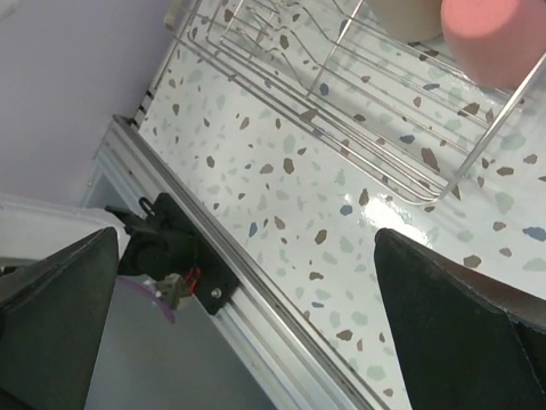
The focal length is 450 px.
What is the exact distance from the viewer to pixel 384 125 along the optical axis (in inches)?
19.36

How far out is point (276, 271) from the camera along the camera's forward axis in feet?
1.888

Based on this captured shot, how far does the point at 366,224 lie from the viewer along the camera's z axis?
50.4 cm

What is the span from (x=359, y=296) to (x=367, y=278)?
0.076 ft

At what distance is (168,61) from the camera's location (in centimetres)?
71.5

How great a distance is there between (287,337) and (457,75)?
13.87 inches

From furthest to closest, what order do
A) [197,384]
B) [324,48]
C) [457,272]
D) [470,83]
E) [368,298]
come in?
1. [197,384]
2. [324,48]
3. [368,298]
4. [470,83]
5. [457,272]

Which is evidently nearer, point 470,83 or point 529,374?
point 529,374

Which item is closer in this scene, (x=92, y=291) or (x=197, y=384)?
(x=92, y=291)

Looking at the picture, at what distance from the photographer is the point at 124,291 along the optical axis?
75.4 cm

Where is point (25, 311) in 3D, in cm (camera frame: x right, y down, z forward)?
(-4.9, 2.1, 8.6)

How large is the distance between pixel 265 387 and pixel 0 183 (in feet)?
1.749

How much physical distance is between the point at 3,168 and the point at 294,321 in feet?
1.722

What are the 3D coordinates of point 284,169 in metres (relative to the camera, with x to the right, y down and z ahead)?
(0.014, -0.045, 0.570)

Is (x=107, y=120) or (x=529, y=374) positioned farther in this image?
(x=107, y=120)

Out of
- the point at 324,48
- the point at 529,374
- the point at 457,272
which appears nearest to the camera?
the point at 529,374

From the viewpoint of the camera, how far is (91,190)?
817 millimetres

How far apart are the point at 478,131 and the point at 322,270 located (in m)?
0.226

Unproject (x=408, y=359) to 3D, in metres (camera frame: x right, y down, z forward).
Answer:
(0.036, 0.041, 0.122)

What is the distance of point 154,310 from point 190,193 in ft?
0.650

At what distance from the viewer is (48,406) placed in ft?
0.318

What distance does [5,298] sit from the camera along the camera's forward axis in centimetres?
8.4

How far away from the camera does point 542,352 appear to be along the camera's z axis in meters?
0.067
